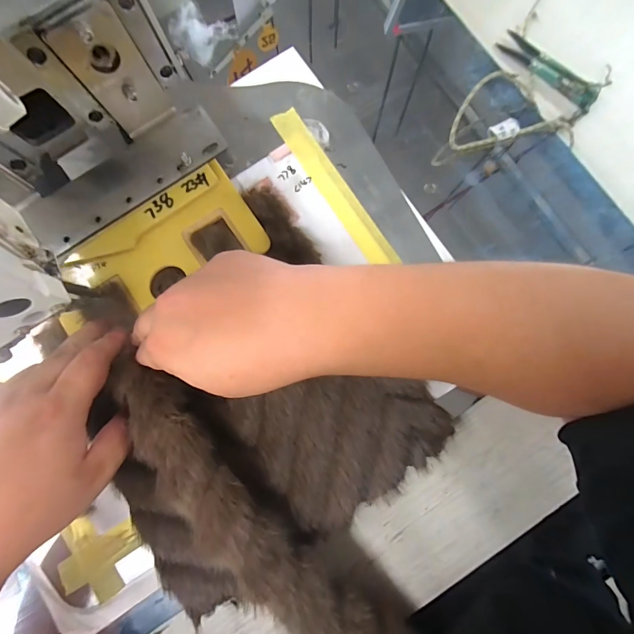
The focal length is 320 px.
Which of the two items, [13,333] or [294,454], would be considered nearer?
[13,333]

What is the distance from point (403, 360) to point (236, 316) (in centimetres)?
9.2

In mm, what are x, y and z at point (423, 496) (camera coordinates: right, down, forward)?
(92, 154, 278)

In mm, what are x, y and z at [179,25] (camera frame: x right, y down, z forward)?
(-128, -272, 301)

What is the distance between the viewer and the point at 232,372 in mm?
173

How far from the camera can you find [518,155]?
287mm

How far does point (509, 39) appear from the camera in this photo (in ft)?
1.04

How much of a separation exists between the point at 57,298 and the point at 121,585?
23.7 centimetres

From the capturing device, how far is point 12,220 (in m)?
0.18

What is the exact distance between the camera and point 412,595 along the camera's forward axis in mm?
268

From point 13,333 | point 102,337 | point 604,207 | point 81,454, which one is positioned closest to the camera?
point 13,333

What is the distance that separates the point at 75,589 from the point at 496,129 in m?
0.52

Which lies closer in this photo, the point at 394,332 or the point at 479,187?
the point at 394,332

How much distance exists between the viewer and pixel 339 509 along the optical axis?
0.809 ft

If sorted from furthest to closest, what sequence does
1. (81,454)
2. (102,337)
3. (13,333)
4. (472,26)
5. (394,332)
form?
1. (472,26)
2. (102,337)
3. (81,454)
4. (13,333)
5. (394,332)

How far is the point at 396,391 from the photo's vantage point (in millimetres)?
257

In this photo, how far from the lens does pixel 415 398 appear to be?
0.26 meters

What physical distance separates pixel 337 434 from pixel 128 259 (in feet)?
0.74

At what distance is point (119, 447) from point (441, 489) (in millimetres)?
259

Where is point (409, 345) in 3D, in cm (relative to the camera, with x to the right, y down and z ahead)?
(4.8, 1.5, 16.7)

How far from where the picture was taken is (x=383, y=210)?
28.4 centimetres

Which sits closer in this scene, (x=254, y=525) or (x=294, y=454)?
(x=254, y=525)

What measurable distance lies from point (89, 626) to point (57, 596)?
0.115 feet
